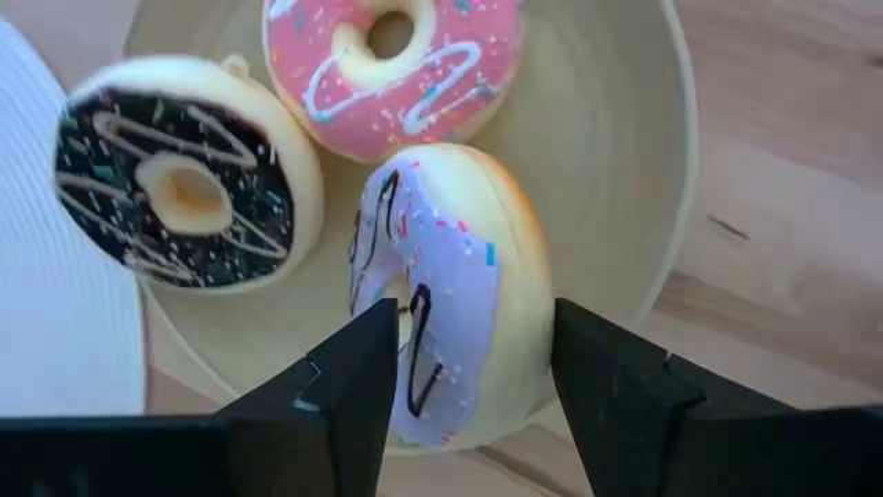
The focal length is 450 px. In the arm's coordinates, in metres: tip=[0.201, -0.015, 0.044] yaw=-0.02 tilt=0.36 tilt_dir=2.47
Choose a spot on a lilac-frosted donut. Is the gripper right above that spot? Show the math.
Lilac-frosted donut: at (449, 289)
Spot straight below the gripper: (482, 324)
Gap right in the picture ≈ -0.002 m
Gap up in the picture ≈ 0.013 m
Picture right, in the arm's axes = (cos(yaw), sin(yaw)) = (cos(-0.02), sin(-0.02)) = (1.000, -0.020)
Picture up, in the arm's axes = (-sin(yaw), cos(yaw)) = (0.020, 1.000)
Move = gap right · picture right + gap up · picture up = -0.002 · (1.000, -0.020) + 0.013 · (0.020, 1.000) = (-0.002, 0.013) m
New position = tip + move = (0.201, -0.015) + (-0.002, 0.013) = (0.199, -0.002) m
Distance to move = √((-0.002)² + 0.013²) = 0.013 m
Lined up (within 0.02 m)? 0.013 < 0.02, so yes
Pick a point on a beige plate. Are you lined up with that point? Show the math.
Beige plate: at (649, 164)
Spot straight below the gripper: (482, 324)
Gap right in the picture ≈ 0.041 m
Gap up in the picture ≈ 0.040 m
Picture right, in the arm's axes = (cos(yaw), sin(yaw)) = (cos(-0.02), sin(-0.02)) = (1.000, -0.020)
Picture up, in the arm's axes = (-sin(yaw), cos(yaw)) = (0.020, 1.000)
Move = gap right · picture right + gap up · picture up = 0.041 · (1.000, -0.020) + 0.040 · (0.020, 1.000) = (0.042, 0.039) m
New position = tip + move = (0.201, -0.015) + (0.042, 0.039) = (0.243, 0.024) m
Distance to move = √(0.042² + 0.039²) = 0.057 m
Lined up (within 0.02 m)? 0.057 ≥ 0.02, so no
